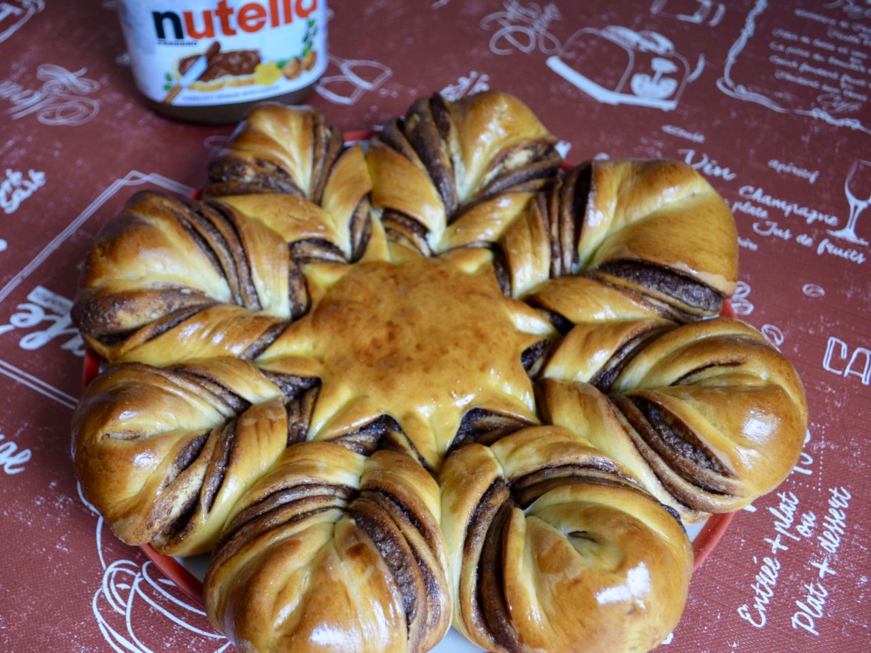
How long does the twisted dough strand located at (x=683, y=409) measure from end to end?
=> approximately 0.09 m
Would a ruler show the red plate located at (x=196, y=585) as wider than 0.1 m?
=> yes
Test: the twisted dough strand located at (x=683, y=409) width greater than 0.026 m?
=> yes
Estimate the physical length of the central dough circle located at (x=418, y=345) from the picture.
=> approximately 0.11 m
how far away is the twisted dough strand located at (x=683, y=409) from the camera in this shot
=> approximately 0.42 m
